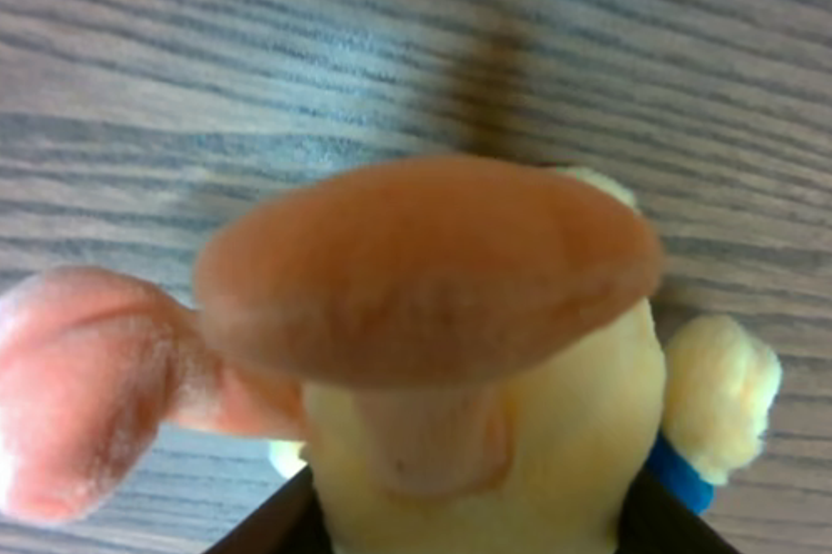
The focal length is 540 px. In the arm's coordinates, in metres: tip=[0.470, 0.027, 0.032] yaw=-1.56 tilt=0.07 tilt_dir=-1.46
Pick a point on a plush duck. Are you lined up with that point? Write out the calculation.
Plush duck: at (415, 334)
Where the gripper would land: (457, 352)
Gap right in the image ≈ -0.008 m
Gap up in the image ≈ 0.038 m
Image right, in the arm's axes = (cos(yaw), sin(yaw)) = (cos(-1.56), sin(-1.56)) = (0.011, -1.000)
Image up, in the arm's axes = (-sin(yaw), cos(yaw)) = (1.000, 0.011)
Move = gap right × image right + gap up × image up = -0.008 × (0.011, -1.000) + 0.038 × (1.000, 0.011) = (0.038, 0.008) m
Target = tip + move = (0.470, 0.027) + (0.038, 0.008) = (0.508, 0.035) m
Length of the move = √(0.038² + 0.008²) = 0.039 m
Lined up (within 0.02 m)? 0.039 ≥ 0.02, so no
